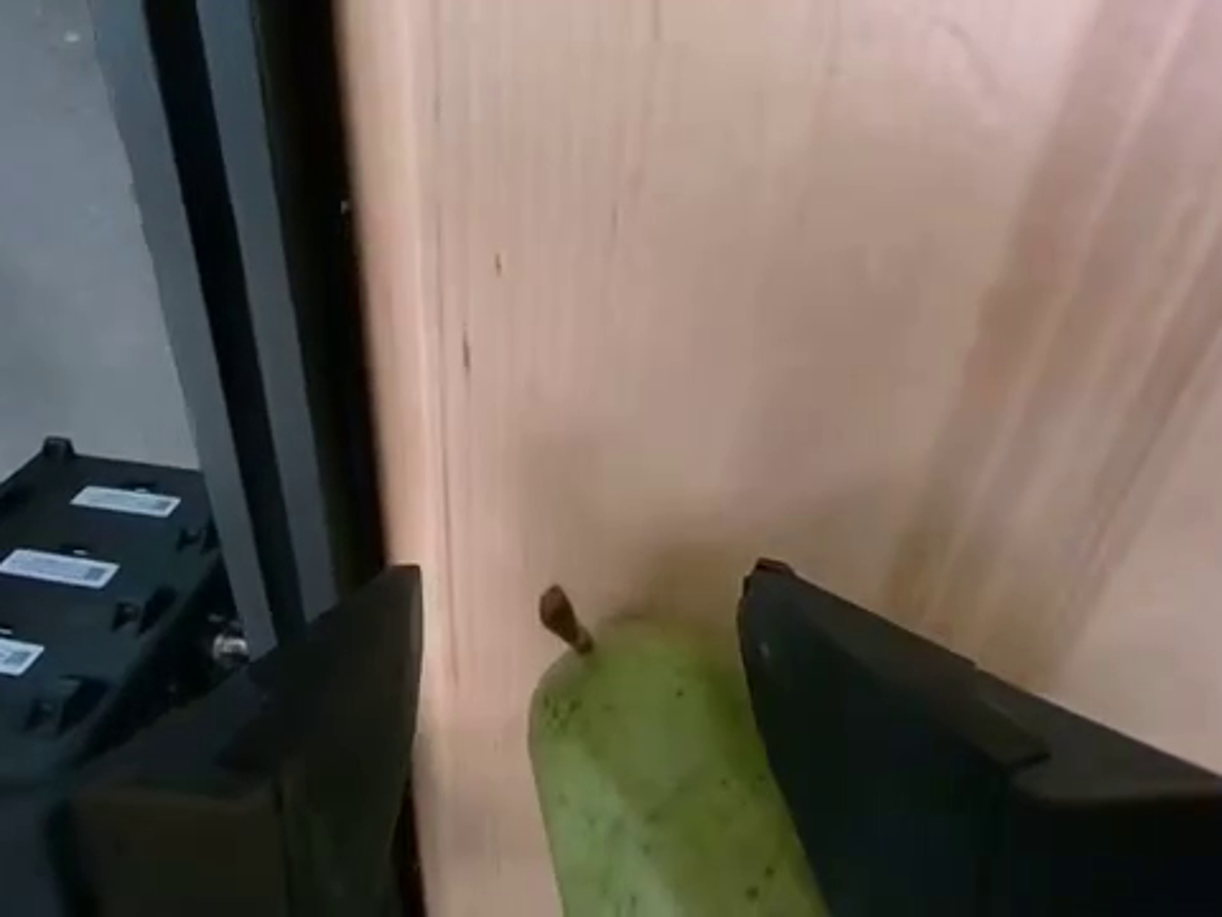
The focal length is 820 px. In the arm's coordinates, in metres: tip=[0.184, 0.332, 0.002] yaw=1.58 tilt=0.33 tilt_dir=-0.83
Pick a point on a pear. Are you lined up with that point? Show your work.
Pear: pixel (660, 801)
Going straight down, the gripper lands at: (607, 568)
Error right in the picture ≈ 0.012 m
Error up in the picture ≈ -0.015 m
Picture right, in the arm's axes = (cos(yaw), sin(yaw)) = (cos(1.58), sin(1.58)) = (-0.009, 1.000)
Picture up, in the arm's axes = (-sin(yaw), cos(yaw)) = (-1.000, -0.009)
Move = error right × picture right + error up × picture up = 0.012 × (-0.009, 1.000) + (-0.015) × (-1.000, -0.009) = (0.015, 0.012) m
Target = tip + move = (0.184, 0.332) + (0.015, 0.012) = (0.199, 0.344) m
Distance to move = √(0.015² + 0.012²) = 0.019 m
Lined up (within 0.02 m)? 0.019 < 0.02, so yes
